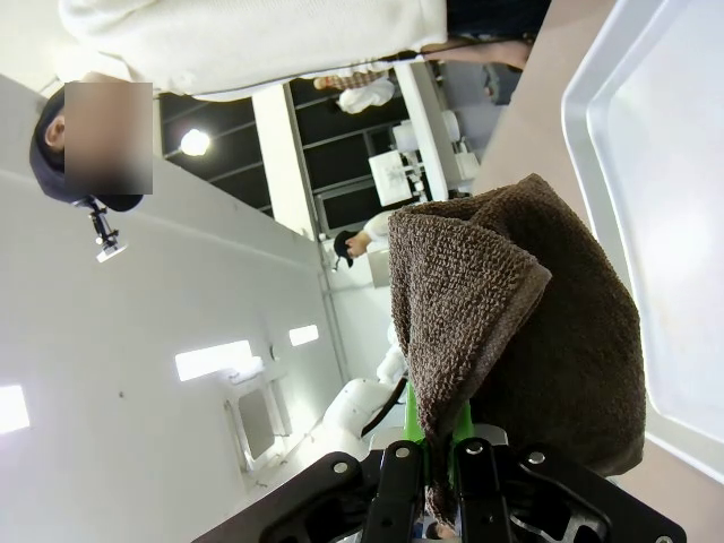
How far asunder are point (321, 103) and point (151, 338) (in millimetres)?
4974

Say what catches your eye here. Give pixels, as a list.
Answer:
- cloth (532, 318)

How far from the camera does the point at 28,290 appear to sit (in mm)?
1451

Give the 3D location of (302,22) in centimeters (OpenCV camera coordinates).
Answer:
(-7.3, -35.7, 48.2)

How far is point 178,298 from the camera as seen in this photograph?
2665 millimetres

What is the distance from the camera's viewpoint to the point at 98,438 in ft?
5.38

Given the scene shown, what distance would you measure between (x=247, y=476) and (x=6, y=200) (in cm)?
243.6

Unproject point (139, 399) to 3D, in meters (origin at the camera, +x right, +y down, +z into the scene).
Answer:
(-1.206, 0.646, 2.028)

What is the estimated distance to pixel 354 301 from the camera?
5832mm

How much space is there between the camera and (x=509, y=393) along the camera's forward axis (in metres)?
0.13

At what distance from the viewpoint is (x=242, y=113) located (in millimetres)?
6037

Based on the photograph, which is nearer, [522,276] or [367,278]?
[522,276]

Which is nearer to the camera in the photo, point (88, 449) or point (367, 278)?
point (88, 449)

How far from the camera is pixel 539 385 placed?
128 mm

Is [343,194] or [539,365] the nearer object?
[539,365]

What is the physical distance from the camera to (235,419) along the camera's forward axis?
9.520 feet

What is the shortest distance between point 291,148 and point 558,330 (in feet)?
20.66

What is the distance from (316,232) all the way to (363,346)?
177.4 cm
